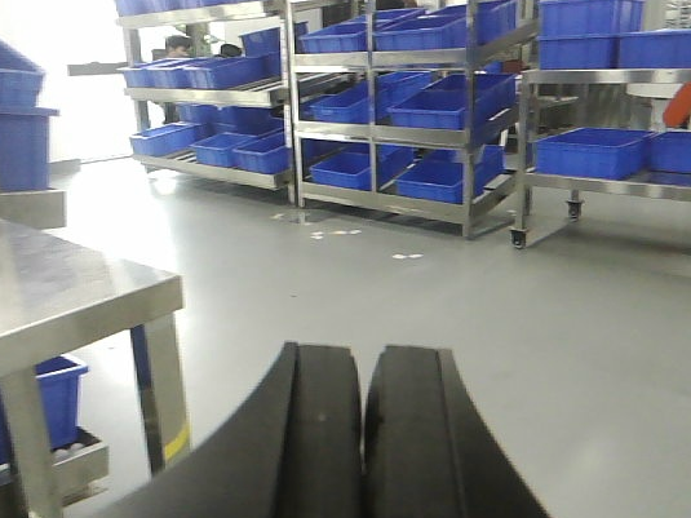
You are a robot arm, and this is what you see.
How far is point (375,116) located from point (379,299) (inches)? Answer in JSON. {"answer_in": 50.5}
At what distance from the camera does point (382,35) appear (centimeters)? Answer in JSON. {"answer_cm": 320.6}
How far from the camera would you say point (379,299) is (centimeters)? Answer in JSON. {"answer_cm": 249.7}
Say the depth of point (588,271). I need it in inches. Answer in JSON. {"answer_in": 105.5}
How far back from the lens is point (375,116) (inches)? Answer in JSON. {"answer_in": 133.7}
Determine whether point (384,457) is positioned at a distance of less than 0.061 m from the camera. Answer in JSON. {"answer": false}
